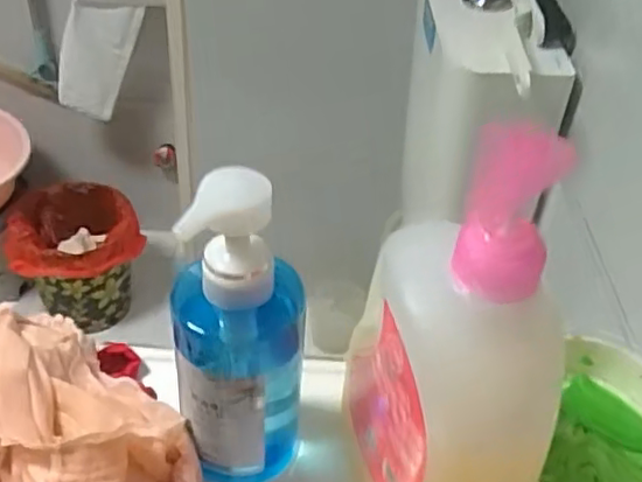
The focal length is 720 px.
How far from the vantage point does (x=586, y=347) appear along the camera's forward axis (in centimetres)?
47.6

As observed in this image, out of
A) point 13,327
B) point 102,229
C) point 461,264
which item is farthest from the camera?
point 102,229

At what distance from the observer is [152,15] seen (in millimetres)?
1557

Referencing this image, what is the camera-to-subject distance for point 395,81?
168.1 centimetres

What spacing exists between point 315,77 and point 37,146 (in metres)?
0.762

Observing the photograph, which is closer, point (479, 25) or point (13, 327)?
point (13, 327)

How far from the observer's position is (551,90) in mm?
716

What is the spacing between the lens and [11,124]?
1.659 meters

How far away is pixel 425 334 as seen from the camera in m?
0.324

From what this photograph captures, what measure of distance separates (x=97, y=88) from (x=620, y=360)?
55.76 inches

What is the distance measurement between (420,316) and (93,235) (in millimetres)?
1436

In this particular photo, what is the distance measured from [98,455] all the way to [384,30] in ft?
4.480

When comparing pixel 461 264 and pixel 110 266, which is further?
pixel 110 266

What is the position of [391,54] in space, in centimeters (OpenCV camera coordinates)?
(16.0, -42.4, 163.2)

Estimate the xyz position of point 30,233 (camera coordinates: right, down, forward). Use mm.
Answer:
(-635, -15, 1548)

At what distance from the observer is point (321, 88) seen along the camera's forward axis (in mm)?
1738

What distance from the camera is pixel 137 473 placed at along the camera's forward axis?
381 millimetres

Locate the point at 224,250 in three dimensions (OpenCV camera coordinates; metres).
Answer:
(-0.047, 0.004, 0.346)

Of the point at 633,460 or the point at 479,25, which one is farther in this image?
the point at 479,25

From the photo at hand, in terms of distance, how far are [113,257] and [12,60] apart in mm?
557

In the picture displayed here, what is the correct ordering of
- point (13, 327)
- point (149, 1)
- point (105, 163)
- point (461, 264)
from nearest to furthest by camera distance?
point (461, 264) < point (13, 327) < point (149, 1) < point (105, 163)

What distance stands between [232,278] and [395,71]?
1.410m

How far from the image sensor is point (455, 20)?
84.5cm
